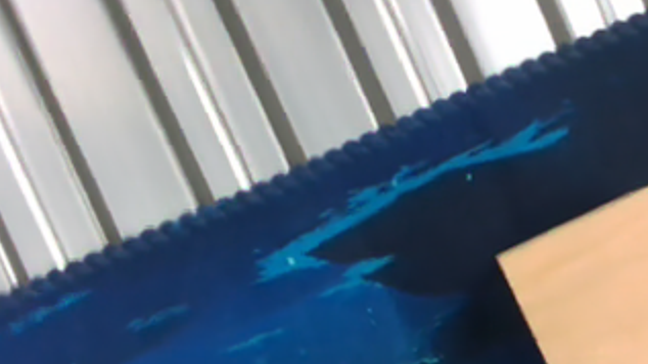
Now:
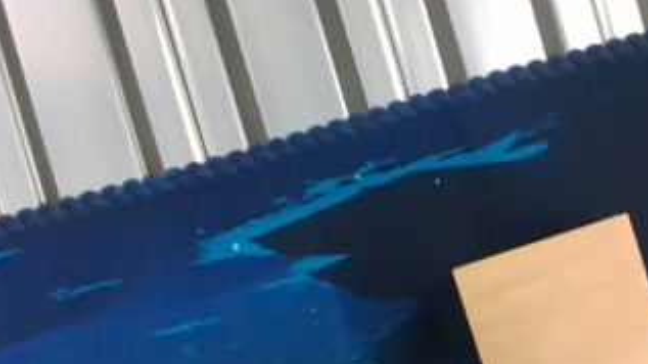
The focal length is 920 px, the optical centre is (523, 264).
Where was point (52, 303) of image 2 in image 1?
[128, 334]
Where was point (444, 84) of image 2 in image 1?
[463, 86]
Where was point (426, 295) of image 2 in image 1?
[471, 285]
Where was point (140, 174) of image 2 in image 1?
[192, 206]
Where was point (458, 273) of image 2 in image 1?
[502, 258]
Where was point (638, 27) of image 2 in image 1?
[639, 7]
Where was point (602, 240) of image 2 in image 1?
[633, 213]
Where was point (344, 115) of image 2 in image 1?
[374, 127]
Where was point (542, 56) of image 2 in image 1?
[552, 46]
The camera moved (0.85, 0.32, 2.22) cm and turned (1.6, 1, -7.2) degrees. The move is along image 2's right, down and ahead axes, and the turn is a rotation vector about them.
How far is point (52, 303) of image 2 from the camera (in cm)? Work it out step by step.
Match in image 1: (128, 334)
Lens distortion: small
Without the rotation = (128, 334) rotated by (-1.6, -1, 7.2) degrees = (101, 309)
Shift in x = 101 - 52 = 49 px
Pixels from centre = 101 - 523 = -422 px
Depth = (focal length * move right - pixels from centre * move ahead) / shift = (920 * 0.85 - (-422) * 2.22) / 49 = (782 - (-936.84)) / 49 = 1718.84 / 49 = 35.1 cm
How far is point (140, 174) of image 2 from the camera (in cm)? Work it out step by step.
Match in image 1: (192, 206)
Lens distortion: small
Without the rotation = (192, 206) rotated by (-1.6, -1, 7.2) degrees = (183, 189)
Shift in x = 183 - 140 = 43 px
Pixels from centre = 183 - 523 = -340 px
Depth = (focal length * move right - pixels from centre * move ahead) / shift = (920 * 0.85 - (-340) * 2.22) / 43 = (782 - (-754.8)) / 43 = 1536.8 / 43 = 35.7 cm
